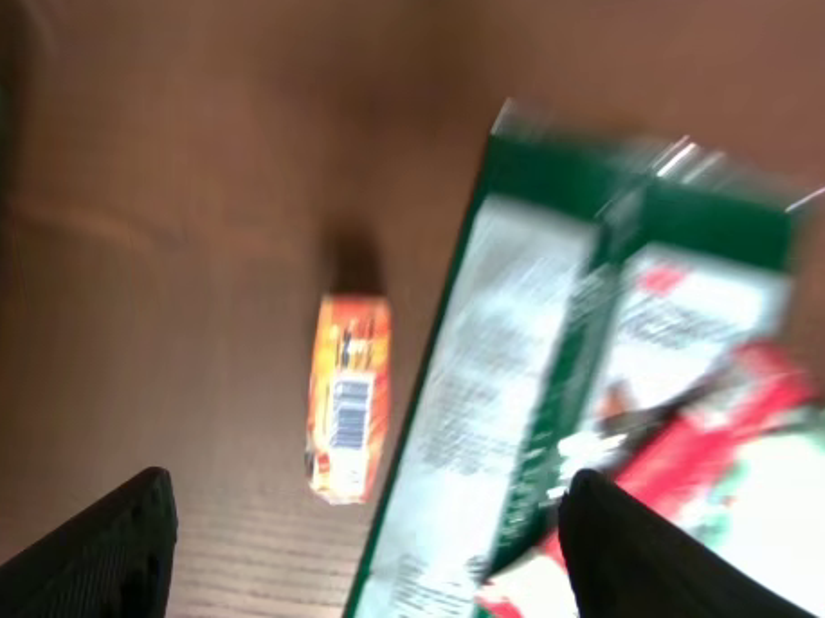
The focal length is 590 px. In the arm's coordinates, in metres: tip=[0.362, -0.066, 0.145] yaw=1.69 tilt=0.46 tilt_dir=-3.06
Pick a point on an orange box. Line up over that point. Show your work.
Orange box: at (348, 417)
Spot straight below the gripper: (351, 389)
Gap right in the picture: about 0.000 m
Gap up in the picture: about -0.010 m
Picture right, in the arm's axes = (cos(yaw), sin(yaw)) = (cos(1.69), sin(1.69)) = (-0.119, 0.993)
Picture up, in the arm's axes = (-sin(yaw), cos(yaw)) = (-0.993, -0.119)
Move = gap right * picture right + gap up * picture up = 0.000 * (-0.119, 0.993) + (-0.010) * (-0.993, -0.119) = (0.010, 0.001) m
Target = tip + move = (0.362, -0.066) + (0.010, 0.001) = (0.372, -0.065) m
Length of the move = sqrt(0.010^2 + 0.001^2) = 0.010 m
Lined up before moving (within 0.02 m)? 0.010 < 0.02, so yes
